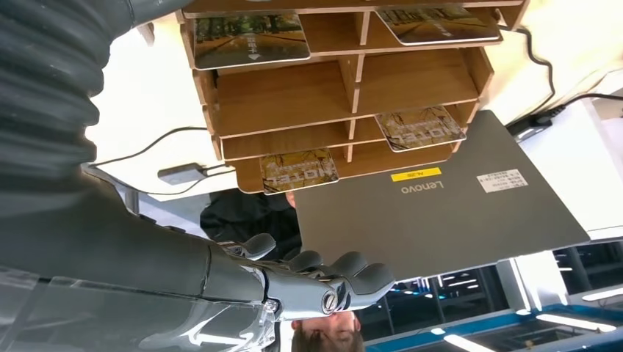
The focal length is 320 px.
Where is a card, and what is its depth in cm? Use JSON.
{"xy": [297, 170], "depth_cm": 22.8}
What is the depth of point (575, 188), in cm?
56.6
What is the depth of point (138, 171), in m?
0.491
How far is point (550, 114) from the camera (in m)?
0.562
